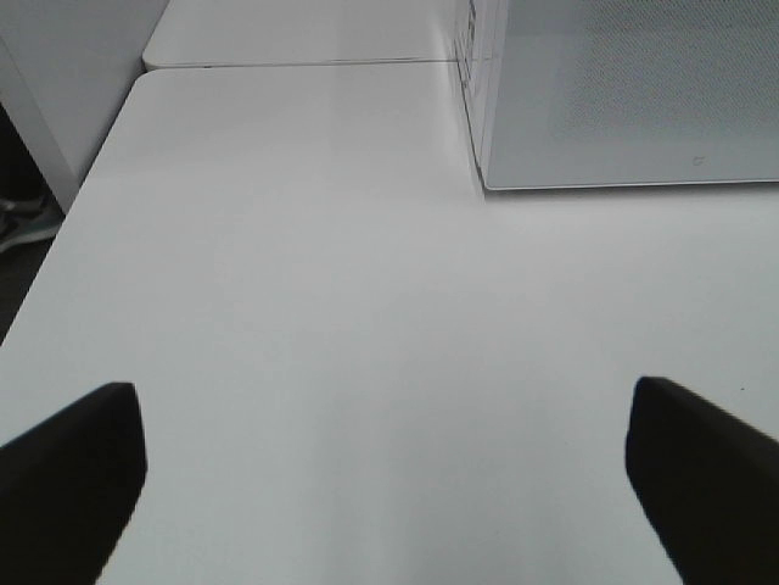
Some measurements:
the microwave at 627,92 along-axis offset from the jaw tips = 347 mm
gripper lateral delta to the microwave at 627,92 = 177 mm right
